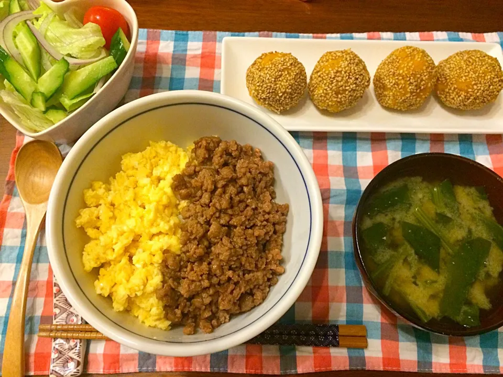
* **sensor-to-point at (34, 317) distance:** 0.294 meters
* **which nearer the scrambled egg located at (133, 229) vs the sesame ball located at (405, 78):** the scrambled egg
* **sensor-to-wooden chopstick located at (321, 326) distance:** 0.291 meters
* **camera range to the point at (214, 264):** 0.260 meters
